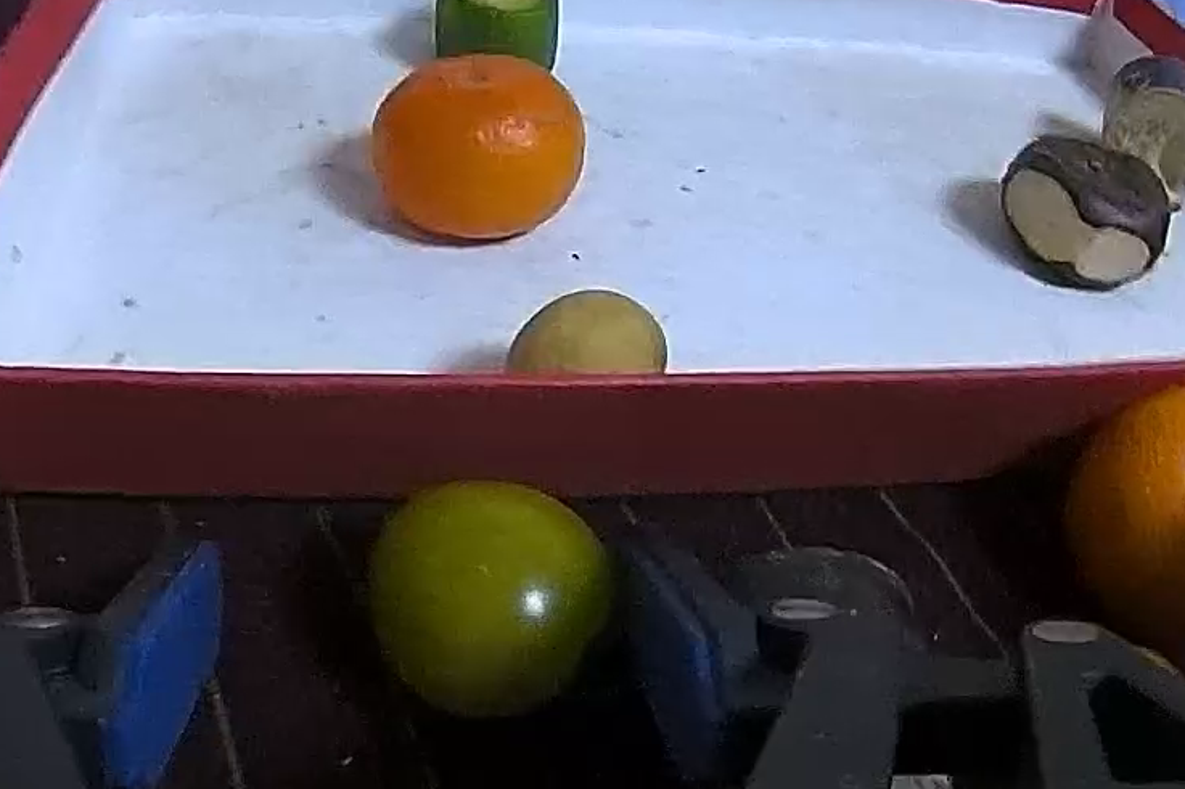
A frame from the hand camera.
If a banner gradually covered the image from the bottom up, which of the green fruit near [491, 582] or the orange fruit near [473, 140] would be hidden first?
A) the green fruit B) the orange fruit
A
A robot reported the green fruit near [491, 582] as the less distant object compared with the orange fruit near [473, 140]. Was that report accurate?
A) yes B) no
A
If you slide a sheet of paper down over the printed photo from its top edge, which of the green fruit near [491, 582] or the orange fruit near [473, 140] gets hidden first?
A) the green fruit B) the orange fruit
B
Suppose we store range-from-camera for the green fruit near [491, 582] and the orange fruit near [473, 140]. Which gets the maximum of the two ranges, the green fruit near [491, 582] or the orange fruit near [473, 140]?
A) the green fruit B) the orange fruit
B
